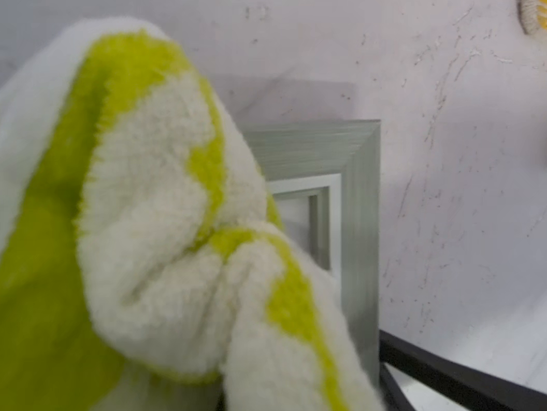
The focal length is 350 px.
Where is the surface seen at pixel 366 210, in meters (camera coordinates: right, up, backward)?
(0.034, -0.001, -0.129)

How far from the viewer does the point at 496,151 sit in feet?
0.64

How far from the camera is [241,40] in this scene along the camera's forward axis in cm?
11.5

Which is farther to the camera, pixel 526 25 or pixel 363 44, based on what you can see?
pixel 526 25

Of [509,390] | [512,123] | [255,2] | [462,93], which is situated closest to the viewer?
[255,2]

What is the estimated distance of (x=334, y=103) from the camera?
0.14m

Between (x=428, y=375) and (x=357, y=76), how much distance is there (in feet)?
0.38

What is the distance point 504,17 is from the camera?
0.18m

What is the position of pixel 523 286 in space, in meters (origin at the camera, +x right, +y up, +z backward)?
(0.163, -0.048, -0.231)

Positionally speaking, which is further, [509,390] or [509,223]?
[509,223]

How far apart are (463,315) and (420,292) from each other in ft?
0.14

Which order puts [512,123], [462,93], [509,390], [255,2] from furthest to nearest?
[512,123], [462,93], [509,390], [255,2]

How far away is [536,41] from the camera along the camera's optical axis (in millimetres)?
200

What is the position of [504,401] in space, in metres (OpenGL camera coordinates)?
(0.082, -0.064, -0.130)

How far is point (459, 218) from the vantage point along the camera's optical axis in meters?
0.19

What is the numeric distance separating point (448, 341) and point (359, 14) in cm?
16.8

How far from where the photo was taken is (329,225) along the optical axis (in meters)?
0.12

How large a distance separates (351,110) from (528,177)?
149 millimetres

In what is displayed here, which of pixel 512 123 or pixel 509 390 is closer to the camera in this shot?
pixel 509 390

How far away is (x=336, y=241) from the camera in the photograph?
125 millimetres

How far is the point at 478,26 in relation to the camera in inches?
6.81

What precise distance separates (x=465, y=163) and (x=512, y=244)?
0.232ft

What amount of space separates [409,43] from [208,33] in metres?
0.10
